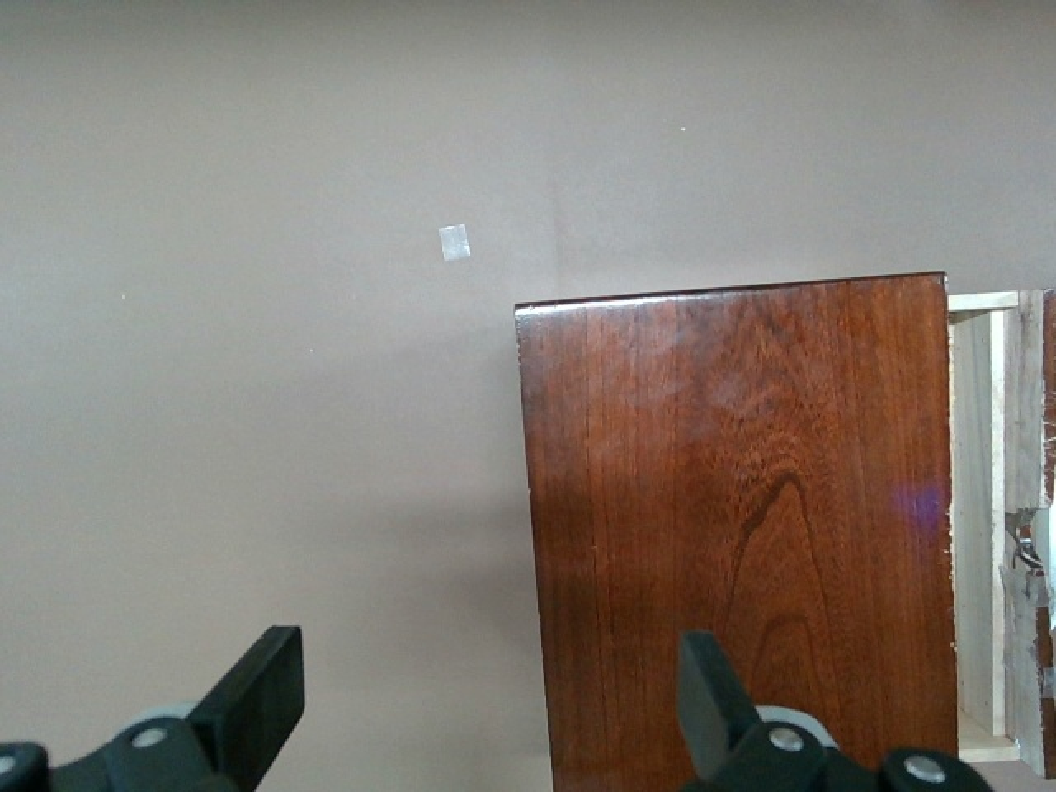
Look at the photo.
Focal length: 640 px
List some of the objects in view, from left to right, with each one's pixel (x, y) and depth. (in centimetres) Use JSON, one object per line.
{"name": "white tape piece", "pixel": [454, 240], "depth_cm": 57.5}
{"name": "brown wooden cabinet", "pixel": [766, 469], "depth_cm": 38.1}

